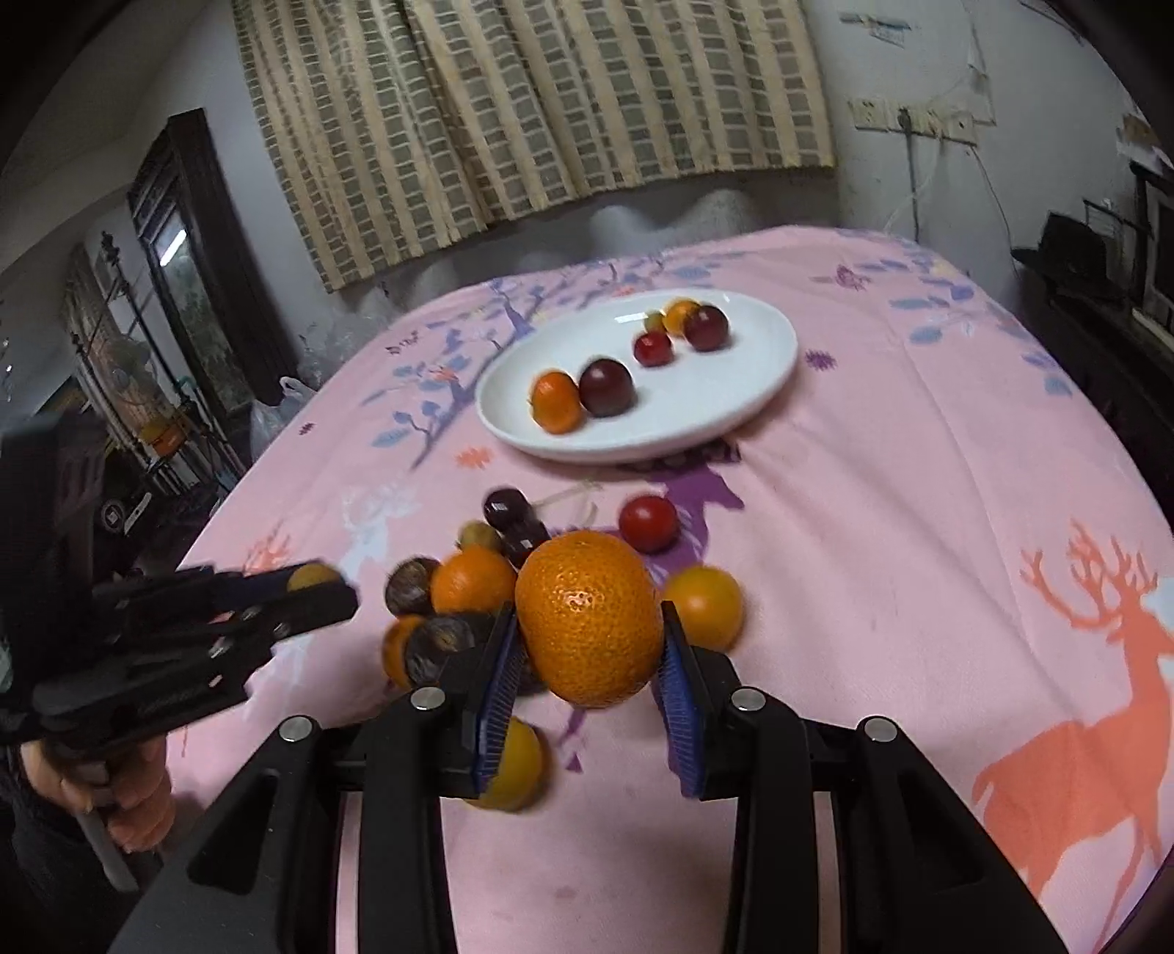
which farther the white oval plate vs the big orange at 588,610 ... white oval plate
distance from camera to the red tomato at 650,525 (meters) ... 0.226
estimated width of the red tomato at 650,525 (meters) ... 0.031
